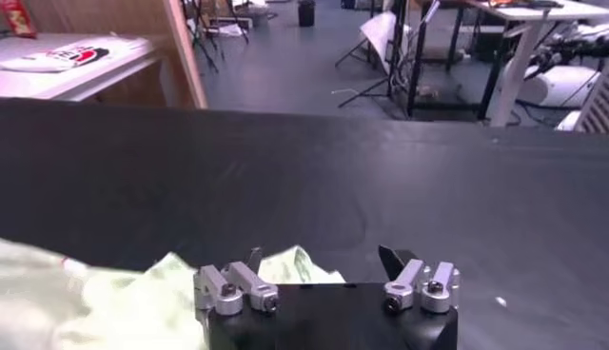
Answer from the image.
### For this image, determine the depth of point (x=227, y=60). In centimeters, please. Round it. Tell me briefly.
Point (x=227, y=60) has a depth from the camera of 351 centimeters.

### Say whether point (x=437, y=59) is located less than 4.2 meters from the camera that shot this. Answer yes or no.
yes

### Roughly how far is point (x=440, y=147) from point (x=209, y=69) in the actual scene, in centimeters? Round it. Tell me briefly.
Going straight from point (x=440, y=147) to point (x=209, y=69) covers 325 centimeters.

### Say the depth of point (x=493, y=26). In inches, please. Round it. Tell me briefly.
Point (x=493, y=26) sits 124 inches from the camera.

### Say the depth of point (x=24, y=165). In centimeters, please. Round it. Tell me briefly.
Point (x=24, y=165) is at a depth of 46 centimeters.

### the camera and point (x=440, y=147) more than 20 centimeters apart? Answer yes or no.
yes

